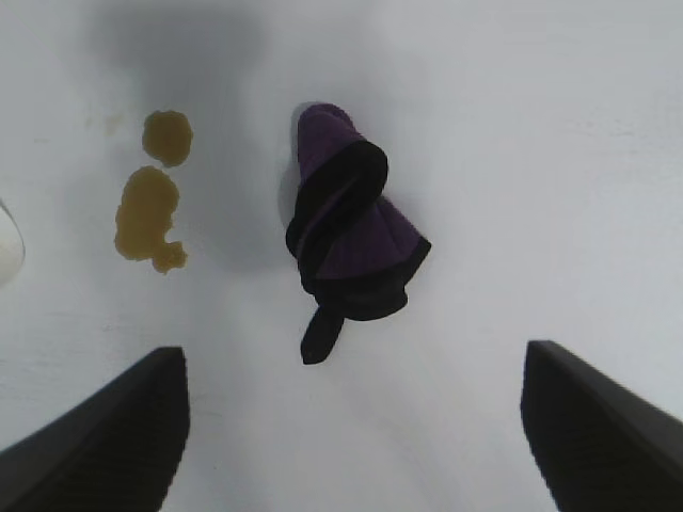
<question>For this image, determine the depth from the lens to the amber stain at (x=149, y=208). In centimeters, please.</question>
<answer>31.4 cm</answer>
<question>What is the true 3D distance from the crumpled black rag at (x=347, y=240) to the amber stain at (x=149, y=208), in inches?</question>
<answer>5.1 in</answer>
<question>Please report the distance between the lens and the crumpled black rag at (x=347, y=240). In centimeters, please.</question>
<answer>25.1 cm</answer>
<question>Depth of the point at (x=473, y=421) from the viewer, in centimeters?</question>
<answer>28.5 cm</answer>
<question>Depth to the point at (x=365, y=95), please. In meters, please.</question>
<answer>0.279 m</answer>
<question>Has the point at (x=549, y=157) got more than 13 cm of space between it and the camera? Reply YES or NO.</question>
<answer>YES</answer>
